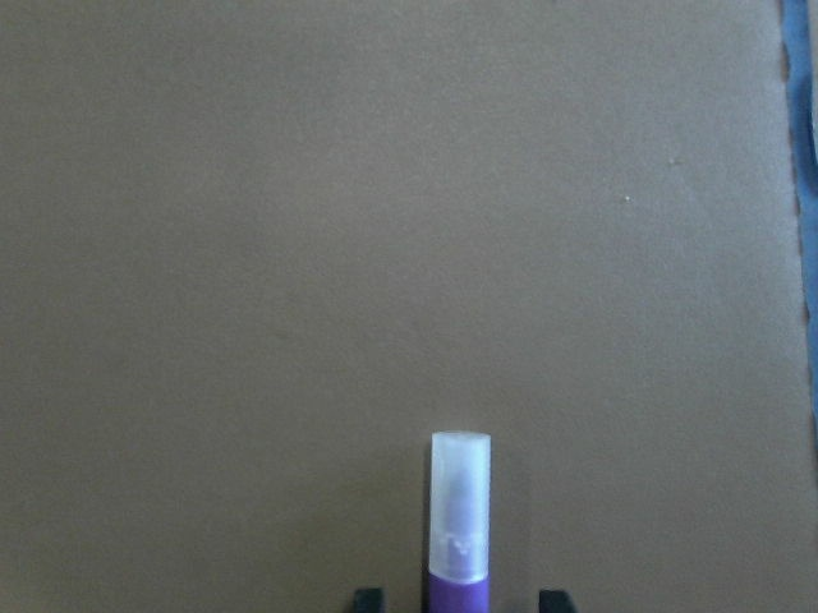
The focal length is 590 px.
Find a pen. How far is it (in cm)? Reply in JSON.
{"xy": [459, 581], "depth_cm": 15.3}
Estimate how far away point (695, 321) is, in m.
0.180
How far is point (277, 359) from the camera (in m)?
0.161
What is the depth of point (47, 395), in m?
0.151
